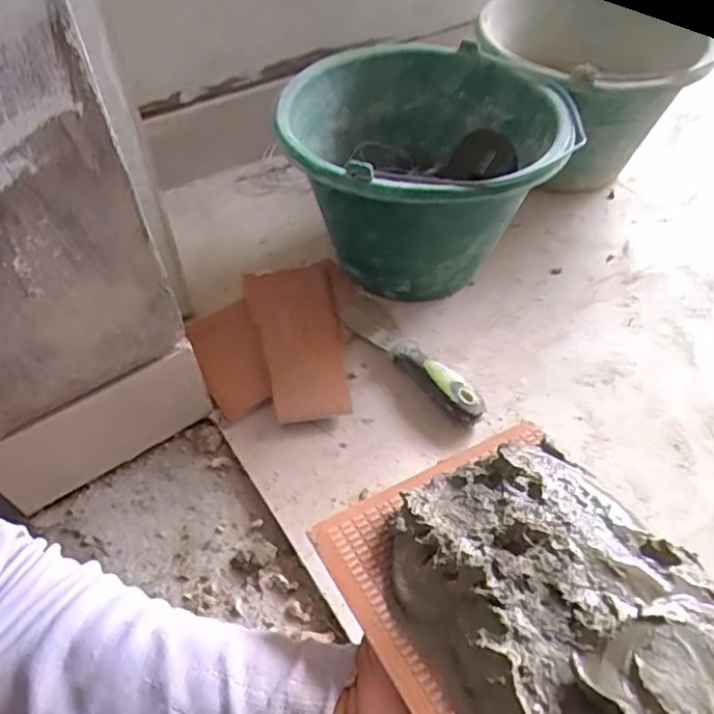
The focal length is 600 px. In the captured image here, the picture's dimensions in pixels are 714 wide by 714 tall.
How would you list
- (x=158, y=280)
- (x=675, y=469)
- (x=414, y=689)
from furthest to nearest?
(x=675, y=469), (x=158, y=280), (x=414, y=689)

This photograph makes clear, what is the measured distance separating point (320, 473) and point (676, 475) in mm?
306

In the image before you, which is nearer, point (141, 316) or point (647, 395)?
point (141, 316)

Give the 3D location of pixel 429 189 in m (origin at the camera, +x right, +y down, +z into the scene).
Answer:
(0.056, -0.130, 0.463)

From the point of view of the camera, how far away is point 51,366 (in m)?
0.408

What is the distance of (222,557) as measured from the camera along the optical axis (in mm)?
478

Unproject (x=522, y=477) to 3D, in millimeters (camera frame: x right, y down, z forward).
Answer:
(75, 55, 272)

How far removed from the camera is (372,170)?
46.3cm

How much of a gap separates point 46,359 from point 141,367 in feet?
0.237

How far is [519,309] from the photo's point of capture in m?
0.623

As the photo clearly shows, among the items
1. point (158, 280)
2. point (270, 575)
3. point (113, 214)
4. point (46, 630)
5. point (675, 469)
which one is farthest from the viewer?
point (675, 469)

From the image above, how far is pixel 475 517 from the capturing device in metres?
0.259

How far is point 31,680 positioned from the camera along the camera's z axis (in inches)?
10.12

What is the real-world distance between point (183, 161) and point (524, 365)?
1.553ft

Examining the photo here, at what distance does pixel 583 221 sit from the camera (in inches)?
27.59

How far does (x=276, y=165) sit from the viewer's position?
746 millimetres

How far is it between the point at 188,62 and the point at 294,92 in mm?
194

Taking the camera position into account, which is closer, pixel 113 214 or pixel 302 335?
pixel 113 214

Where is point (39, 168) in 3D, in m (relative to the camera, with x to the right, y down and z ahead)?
(-0.170, -0.101, 0.320)

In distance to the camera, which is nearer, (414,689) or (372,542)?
(414,689)

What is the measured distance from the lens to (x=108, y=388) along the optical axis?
45.5 cm

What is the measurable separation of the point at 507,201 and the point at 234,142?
15.47 inches

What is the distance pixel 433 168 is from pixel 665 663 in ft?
1.808
